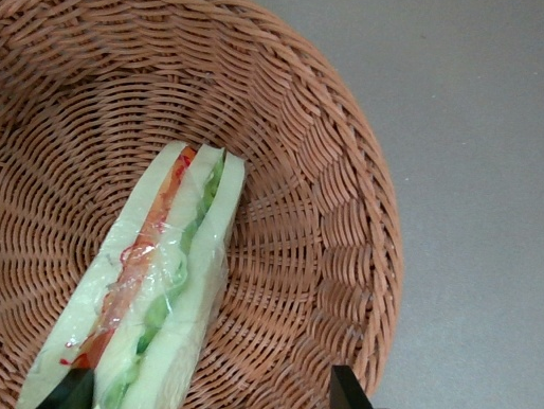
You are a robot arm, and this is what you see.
I need to know: is the wrapped sandwich at <156, 296> over 20 centimeters from the camera? Return a boolean. False
The spot at <180, 207> and the basket at <308, 218>: which one is nearer to the camera? Going with the spot at <180, 207>.
The spot at <51, 71> — depth? It's 23.5 centimeters away.
Depth to the spot at <434, 14>, please. It's roughly 24.5 centimeters from the lens.
How far is the spot at <391, 42> from where the picture was taken? Approximately 24.7 centimeters.
For the spot at <264, 20> and the spot at <156, 271>, which is farther from the camera? The spot at <264, 20> is further away.
How far is the spot at <160, 362> from where the picture was taken? Roughly 14.5 centimeters from the viewpoint.
The wrapped sandwich at <156, 296> from the basket at <308, 218>, distance? Estimated: 10.7 centimeters.
